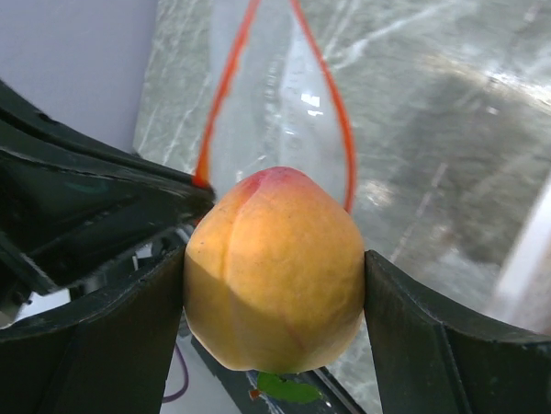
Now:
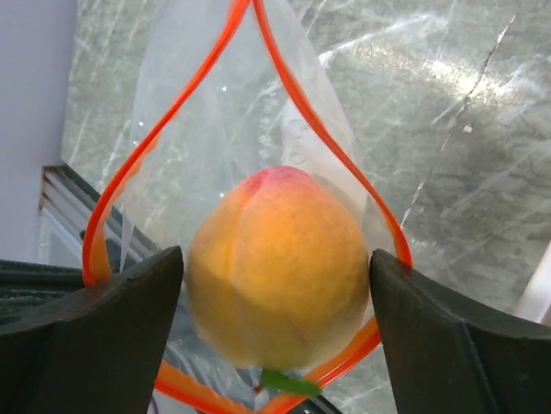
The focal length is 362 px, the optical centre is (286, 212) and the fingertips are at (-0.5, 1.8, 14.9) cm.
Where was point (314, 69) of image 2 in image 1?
[348, 57]
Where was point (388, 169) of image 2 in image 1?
[412, 153]
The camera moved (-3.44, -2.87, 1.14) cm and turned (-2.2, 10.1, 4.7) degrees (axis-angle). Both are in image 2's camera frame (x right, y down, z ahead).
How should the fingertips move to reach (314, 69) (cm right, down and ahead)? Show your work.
In image 1: (348, 57)
Lens distortion: small
With the camera's turn undone = (348, 57) rotated by (2.2, -10.1, -4.7) degrees = (271, 40)
Shift in x = 271 - 314 = -43 px
Pixels from centre = 271 - 286 = -15 px
Depth = (focal length * move right - pixels from centre * move ahead) / shift = (362 * (-3.44) - (-15) * 1.14) / (-43) = (-1245.28 - (-17.1)) / (-43) = -1228.18 / (-43) = 28.6 cm
Right of the camera = (x - centre x) * depth / focal length = (314 - 286) * 28.6 / 362 = 2.2 cm
Down from the camera = (y - centre y) * depth / focal length = (69 - 212) * 28.6 / 362 = -11.3 cm
Offset = (right, down, depth) - fingertips = (2.2, -11.3, 28.6) - (-0.5, 1.8, 14.9) = (2.7, -13.1, 13.7) cm
Is that point where the fingertips would close? no
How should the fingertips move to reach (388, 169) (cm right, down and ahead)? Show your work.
In image 1: (412, 153)
Lens distortion: small
With the camera's turn undone = (412, 153) rotated by (2.2, -10.1, -4.7) degrees = (339, 134)
Shift in x = 339 - 388 = -49 px
Pixels from centre = 339 - 286 = 53 px
Depth = (focal length * move right - pixels from centre * move ahead) / shift = (362 * (-3.44) - 53 * 1.14) / (-49) = (-1245.28 - 60.42) / (-49) = -1305.7 / (-49) = 26.6 cm
Right of the camera = (x - centre x) * depth / focal length = (388 - 286) * 26.6 / 362 = 7.5 cm
Down from the camera = (y - centre y) * depth / focal length = (169 - 212) * 26.6 / 362 = -3.2 cm
Offset = (right, down, depth) - fingertips = (7.5, -3.2, 26.6) - (-0.5, 1.8, 14.9) = (8.0, -5.0, 11.7) cm
Is that point where the fingertips would close? no
